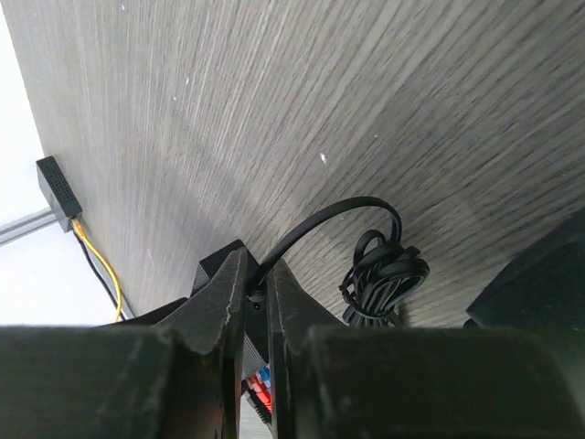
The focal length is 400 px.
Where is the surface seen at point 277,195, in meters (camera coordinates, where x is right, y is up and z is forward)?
(-0.007, 0.011, 0.179)

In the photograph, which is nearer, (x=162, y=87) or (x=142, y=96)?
(x=162, y=87)

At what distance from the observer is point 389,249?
0.432ft

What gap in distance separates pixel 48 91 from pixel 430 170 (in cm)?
45.6

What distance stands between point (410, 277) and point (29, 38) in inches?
17.64

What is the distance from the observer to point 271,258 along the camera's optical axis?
0.14 m

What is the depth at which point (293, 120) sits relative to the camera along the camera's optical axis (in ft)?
0.49

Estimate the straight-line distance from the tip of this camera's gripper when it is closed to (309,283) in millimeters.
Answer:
50

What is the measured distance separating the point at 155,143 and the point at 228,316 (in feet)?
0.66

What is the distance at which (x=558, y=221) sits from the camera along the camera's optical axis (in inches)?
3.80

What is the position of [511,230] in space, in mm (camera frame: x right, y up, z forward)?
(57, -3, 106)

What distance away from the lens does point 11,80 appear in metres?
0.51

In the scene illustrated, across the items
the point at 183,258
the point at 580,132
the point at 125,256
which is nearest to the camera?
the point at 580,132

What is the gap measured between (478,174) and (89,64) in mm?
292

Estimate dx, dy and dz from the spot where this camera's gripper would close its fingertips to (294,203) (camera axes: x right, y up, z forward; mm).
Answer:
(14, 24, 24)

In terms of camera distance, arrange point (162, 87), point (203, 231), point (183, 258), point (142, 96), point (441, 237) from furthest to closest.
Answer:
point (183, 258) > point (203, 231) > point (142, 96) > point (162, 87) > point (441, 237)

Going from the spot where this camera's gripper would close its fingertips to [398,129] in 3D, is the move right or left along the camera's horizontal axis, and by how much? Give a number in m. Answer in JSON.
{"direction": "right", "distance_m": 0.044}

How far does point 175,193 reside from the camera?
0.888ft

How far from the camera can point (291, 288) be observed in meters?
0.11

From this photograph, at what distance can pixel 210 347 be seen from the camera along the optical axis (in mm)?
66

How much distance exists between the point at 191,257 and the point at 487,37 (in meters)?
0.26

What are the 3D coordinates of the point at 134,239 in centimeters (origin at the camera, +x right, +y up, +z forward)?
(-17.5, -2.2, 42.5)

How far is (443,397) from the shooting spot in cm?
3.1

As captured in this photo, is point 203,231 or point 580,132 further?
point 203,231

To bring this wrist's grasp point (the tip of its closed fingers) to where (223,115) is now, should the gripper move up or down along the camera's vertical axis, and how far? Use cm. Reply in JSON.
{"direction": "up", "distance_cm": 6.6}

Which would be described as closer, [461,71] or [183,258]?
[461,71]

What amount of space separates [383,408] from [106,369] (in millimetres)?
23
